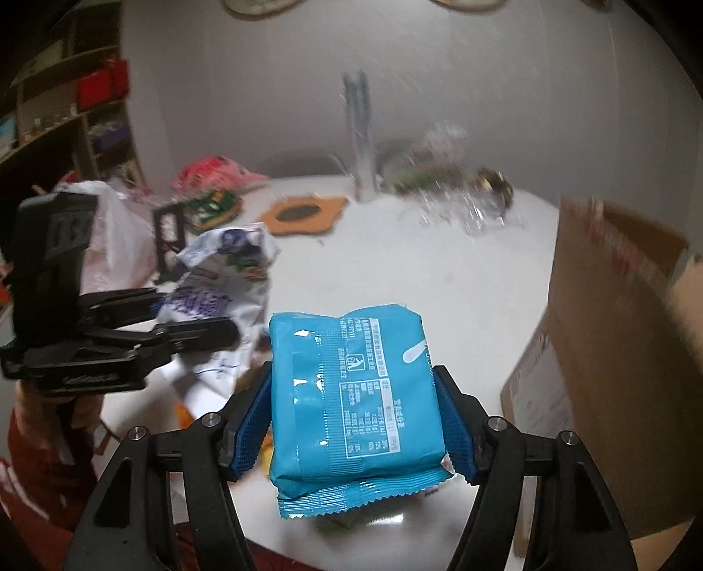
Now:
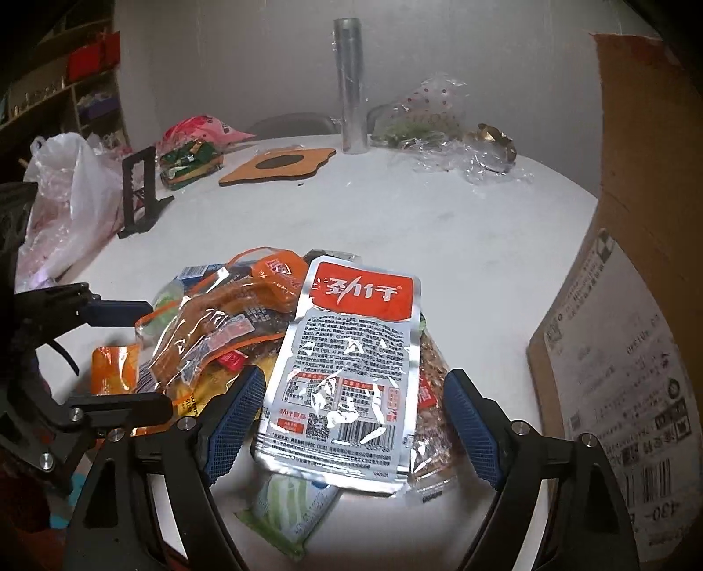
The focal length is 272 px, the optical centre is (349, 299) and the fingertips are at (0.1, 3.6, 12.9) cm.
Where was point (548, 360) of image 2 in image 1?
[511, 404]
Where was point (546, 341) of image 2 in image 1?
[511, 391]
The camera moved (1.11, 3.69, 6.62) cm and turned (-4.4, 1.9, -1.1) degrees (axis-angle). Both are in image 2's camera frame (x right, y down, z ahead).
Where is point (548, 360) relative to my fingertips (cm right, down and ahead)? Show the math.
In image 1: (511, 404)
Lens distortion: large, but it mostly cancels out here
Corrected for the turn = (511, 404) rotated by (4.4, -1.9, 1.1) degrees = (493, 382)
Parallax in x = 493 - 548 = -55 px
Pixels from centre = 493 - 349 = 144 px
Depth = (focal length · move right - pixels from centre · move ahead) / parallax = (272 · 1.11 - 144 · 6.62) / (-55) = (301.92 - 953.28) / (-55) = -651.36 / (-55) = 11.8 cm
Right of the camera ≈ 11.0 cm
Down from the camera ≈ 3.4 cm
From the fingertips = (right, down, depth) - fingertips = (11.0, 3.4, 11.8) - (0.1, 3.6, 12.9) = (10.9, -0.2, -1.1) cm
Would the fingertips close on that exact spot? no
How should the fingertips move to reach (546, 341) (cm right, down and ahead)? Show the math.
In image 1: (511, 391)
Lens distortion: large, but it mostly cancels out here
Corrected for the turn = (511, 391) rotated by (4.4, -1.9, 1.1) degrees = (494, 370)
Parallax in x = 494 - 546 = -52 px
Pixels from centre = 494 - 349 = 145 px
Depth = (focal length · move right - pixels from centre · move ahead) / parallax = (272 · 1.11 - 145 · 6.62) / (-52) = (301.92 - 959.9) / (-52) = -657.98 / (-52) = 12.7 cm
Right of the camera ≈ 11.6 cm
Down from the camera ≈ 2.5 cm
From the fingertips = (right, down, depth) - fingertips = (11.6, 2.5, 12.7) - (0.1, 3.6, 12.9) = (11.5, -1.1, -0.2) cm
Would the fingertips close on that exact spot? no
